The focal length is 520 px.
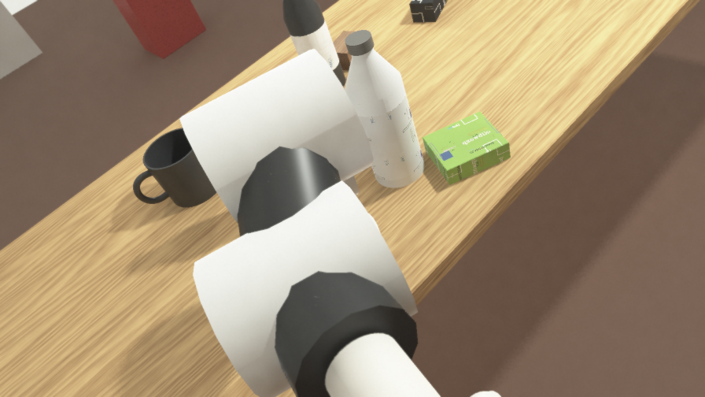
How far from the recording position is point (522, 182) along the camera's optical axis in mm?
655

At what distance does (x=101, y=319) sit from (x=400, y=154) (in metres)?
0.446

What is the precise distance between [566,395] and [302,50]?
90.9 centimetres

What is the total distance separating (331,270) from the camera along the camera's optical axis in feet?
0.930

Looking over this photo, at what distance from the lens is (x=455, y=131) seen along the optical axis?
693mm

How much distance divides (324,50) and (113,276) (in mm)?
461

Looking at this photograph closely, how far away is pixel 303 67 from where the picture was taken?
34.9 cm

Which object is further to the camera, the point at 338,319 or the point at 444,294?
the point at 444,294

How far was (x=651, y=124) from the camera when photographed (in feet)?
5.159

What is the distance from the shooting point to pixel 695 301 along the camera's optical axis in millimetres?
1190

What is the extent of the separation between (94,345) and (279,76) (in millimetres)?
495

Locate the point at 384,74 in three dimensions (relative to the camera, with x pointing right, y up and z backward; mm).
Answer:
(36, 139, -587)

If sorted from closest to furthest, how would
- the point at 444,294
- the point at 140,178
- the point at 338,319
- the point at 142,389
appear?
the point at 338,319 < the point at 142,389 < the point at 140,178 < the point at 444,294

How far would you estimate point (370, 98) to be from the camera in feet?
1.939

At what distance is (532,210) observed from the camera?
58.50 inches

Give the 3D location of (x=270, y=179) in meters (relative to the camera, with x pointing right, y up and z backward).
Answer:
(-0.051, 0.012, -0.325)

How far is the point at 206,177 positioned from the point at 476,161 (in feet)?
1.278

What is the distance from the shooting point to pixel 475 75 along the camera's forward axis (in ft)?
2.644

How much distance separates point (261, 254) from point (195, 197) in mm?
519

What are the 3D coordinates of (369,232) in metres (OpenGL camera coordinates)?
(0.009, -0.019, -0.289)

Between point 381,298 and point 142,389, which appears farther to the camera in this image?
point 142,389

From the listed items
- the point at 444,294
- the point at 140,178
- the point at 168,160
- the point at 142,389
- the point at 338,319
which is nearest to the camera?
the point at 338,319

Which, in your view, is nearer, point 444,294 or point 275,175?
point 275,175
